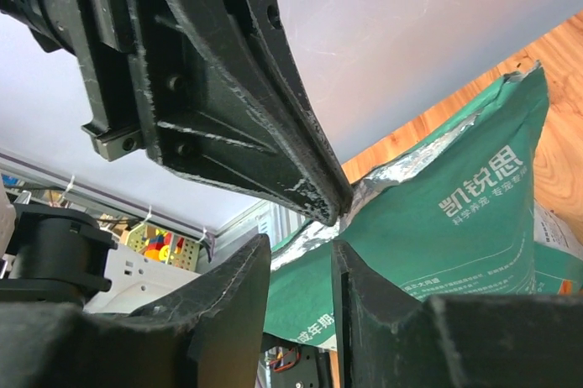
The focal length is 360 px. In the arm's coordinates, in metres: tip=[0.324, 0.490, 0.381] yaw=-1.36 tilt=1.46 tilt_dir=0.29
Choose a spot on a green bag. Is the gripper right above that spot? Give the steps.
Green bag: at (434, 226)
Where the gripper would land: (519, 352)
Gap right in the image ≈ 0.040 m (as if seen from straight overhead; perspective puts the point's pixel left of the landing spot)
Gap up in the image ≈ 0.014 m
Image right, in the arm's axes = (cos(yaw), sin(yaw)) = (cos(-1.36), sin(-1.36)) = (0.209, -0.978)
Image up, in the arm's axes = (-sin(yaw), cos(yaw)) = (0.978, 0.209)
Move = gap right · image right + gap up · image up = 0.040 · (0.209, -0.978) + 0.014 · (0.978, 0.209) = (0.022, -0.036) m
New position = tip + move = (0.324, 0.490) + (0.022, -0.036) = (0.346, 0.454) m
Distance to move = √(0.022² + (-0.036)²) = 0.042 m
Lined up (within 0.02 m)? 0.042 ≥ 0.02, so no
